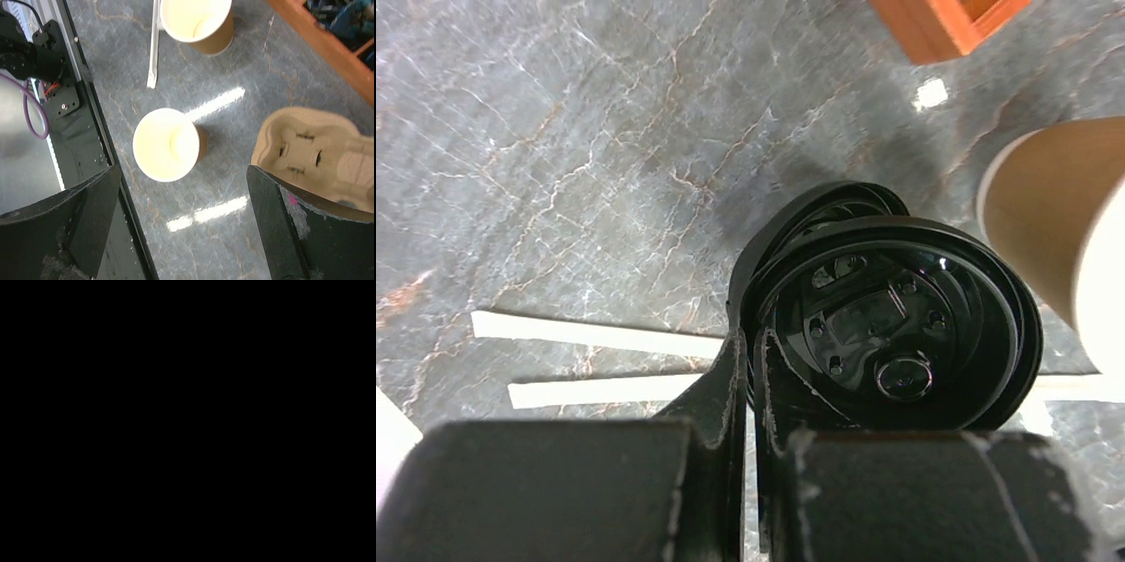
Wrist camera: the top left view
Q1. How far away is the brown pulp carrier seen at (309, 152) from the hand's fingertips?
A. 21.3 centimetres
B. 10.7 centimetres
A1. A. 21.3 centimetres

